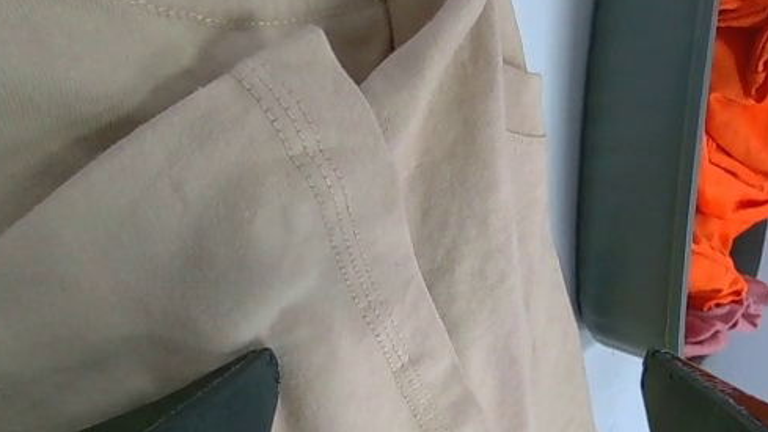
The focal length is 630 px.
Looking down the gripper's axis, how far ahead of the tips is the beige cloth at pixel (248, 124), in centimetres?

About 2.5 centimetres.

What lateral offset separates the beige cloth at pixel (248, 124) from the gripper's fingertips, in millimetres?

40 millimetres to the left.

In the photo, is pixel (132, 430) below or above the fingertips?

Below.

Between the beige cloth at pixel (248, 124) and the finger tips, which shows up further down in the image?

The finger tips.

